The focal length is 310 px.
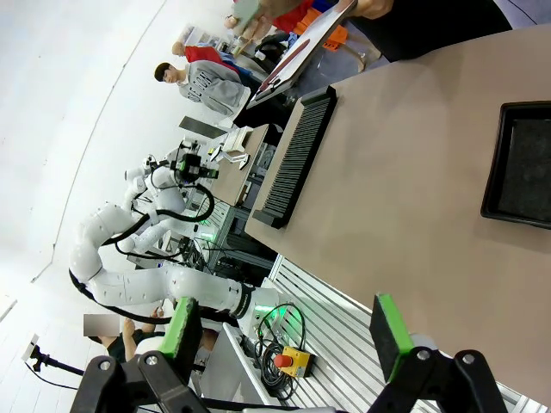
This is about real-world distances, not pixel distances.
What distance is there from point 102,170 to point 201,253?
354.9 cm

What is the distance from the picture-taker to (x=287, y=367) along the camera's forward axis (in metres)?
0.79

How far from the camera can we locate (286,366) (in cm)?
78.8

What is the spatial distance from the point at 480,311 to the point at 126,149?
5296mm

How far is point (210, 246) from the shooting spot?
6.898 feet

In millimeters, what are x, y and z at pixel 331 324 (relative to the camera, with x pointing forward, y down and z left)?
(816, 311, -154)

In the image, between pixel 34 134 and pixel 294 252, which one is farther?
pixel 34 134

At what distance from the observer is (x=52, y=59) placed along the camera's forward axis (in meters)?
3.75

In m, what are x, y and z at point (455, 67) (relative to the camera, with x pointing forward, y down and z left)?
(0.522, -0.304, -0.375)

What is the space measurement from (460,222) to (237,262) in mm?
2316

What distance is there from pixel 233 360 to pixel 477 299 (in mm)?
969

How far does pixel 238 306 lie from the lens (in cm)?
101.4

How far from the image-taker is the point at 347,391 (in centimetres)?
66.4

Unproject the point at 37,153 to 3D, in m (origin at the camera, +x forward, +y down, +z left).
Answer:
(3.990, -0.986, 3.963)

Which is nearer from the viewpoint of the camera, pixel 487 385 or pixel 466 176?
pixel 487 385

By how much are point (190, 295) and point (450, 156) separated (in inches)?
31.99

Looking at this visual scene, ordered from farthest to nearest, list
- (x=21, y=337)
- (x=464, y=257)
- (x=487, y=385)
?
(x=21, y=337)
(x=464, y=257)
(x=487, y=385)

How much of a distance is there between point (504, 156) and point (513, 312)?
0.743 feet

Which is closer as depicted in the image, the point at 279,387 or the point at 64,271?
the point at 279,387

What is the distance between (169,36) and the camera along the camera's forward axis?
452.1 cm

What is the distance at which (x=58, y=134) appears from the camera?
13.500 feet

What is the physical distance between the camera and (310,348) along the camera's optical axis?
85.3cm

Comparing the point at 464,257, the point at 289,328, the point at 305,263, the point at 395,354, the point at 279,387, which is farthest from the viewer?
the point at 289,328
